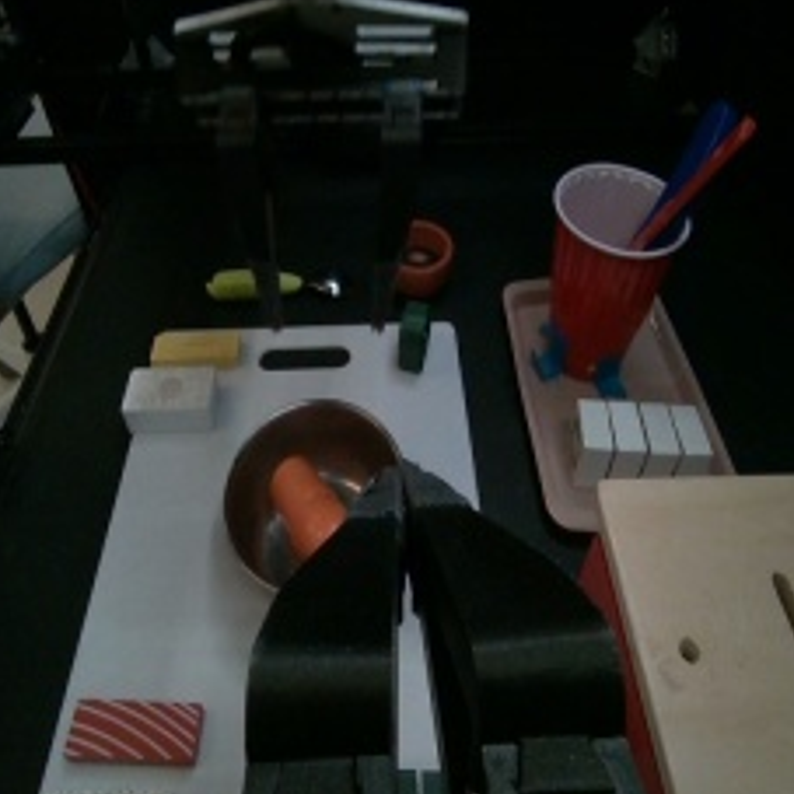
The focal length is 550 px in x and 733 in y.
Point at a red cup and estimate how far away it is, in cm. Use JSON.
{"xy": [603, 292], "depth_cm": 40.8}
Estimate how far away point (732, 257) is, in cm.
57.5
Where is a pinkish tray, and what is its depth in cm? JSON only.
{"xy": [655, 365], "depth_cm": 48.2}
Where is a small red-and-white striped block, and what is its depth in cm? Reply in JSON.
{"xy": [141, 732], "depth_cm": 31.0}
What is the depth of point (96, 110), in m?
0.79
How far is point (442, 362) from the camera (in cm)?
48.7
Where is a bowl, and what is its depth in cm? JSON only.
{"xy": [348, 445], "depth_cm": 40.2}
